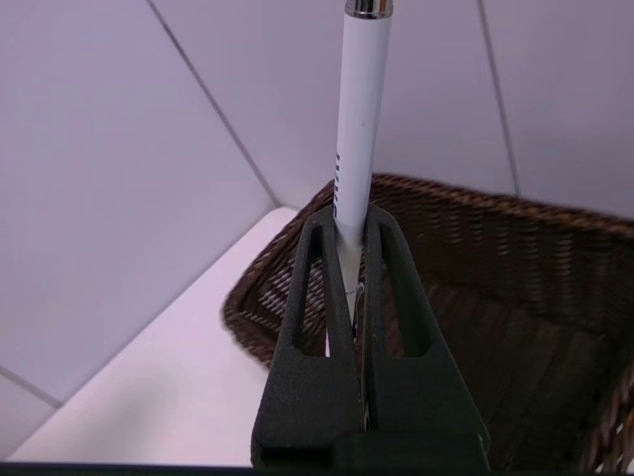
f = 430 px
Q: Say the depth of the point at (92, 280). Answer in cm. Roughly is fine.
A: ~53cm
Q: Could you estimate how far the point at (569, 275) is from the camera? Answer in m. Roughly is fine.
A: ~0.31m
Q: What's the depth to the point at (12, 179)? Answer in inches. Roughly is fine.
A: ~18in
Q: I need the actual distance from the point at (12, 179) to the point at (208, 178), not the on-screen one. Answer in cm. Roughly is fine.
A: ~23cm
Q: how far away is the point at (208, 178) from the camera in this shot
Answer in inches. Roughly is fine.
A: ~23in
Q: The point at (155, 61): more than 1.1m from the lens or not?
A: no
